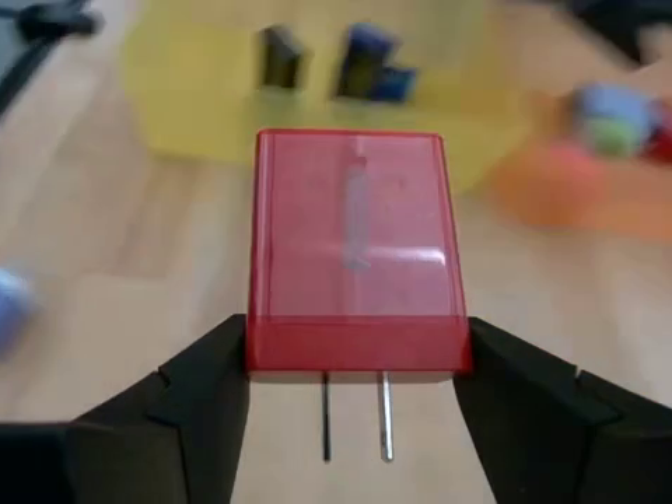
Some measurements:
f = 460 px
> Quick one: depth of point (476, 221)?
I'd say 32.2 centimetres.
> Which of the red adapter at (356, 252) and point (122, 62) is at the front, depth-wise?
The red adapter at (356, 252) is closer to the camera.
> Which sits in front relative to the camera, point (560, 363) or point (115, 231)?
Point (560, 363) is closer.
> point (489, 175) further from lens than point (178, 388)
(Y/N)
Y
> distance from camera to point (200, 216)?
Close to 27.7 centimetres.
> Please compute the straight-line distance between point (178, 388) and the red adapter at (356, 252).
Around 4.2 centimetres.
